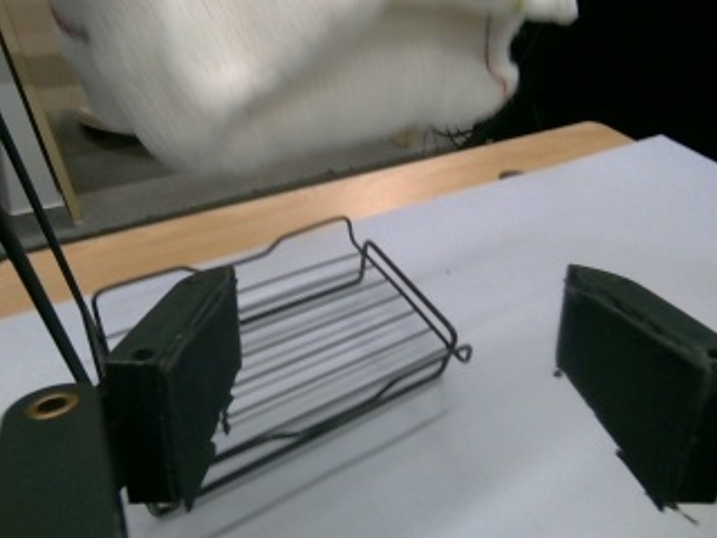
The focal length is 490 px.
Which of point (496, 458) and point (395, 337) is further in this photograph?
point (395, 337)

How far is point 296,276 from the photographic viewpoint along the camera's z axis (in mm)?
402

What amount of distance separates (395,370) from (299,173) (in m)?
1.411

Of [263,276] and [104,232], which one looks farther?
[104,232]

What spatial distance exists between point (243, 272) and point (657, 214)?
1.472ft

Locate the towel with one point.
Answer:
[321,66]

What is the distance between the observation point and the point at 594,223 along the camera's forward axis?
20.11 inches

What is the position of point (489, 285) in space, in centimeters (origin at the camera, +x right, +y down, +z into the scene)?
(11.2, 1.4, 41.8)

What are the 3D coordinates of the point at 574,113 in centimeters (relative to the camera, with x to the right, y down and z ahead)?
(70.9, -51.1, 160.3)

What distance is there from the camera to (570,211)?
52.1cm

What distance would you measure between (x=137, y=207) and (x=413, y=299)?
1.261m

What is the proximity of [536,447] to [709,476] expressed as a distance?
0.838ft

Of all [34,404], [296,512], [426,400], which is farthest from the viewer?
[426,400]

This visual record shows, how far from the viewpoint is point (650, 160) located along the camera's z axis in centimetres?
63.7

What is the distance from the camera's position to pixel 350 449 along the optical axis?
0.292 m

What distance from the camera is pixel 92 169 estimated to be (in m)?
1.542

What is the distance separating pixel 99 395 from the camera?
0.211 ft

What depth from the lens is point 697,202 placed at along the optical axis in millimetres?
565
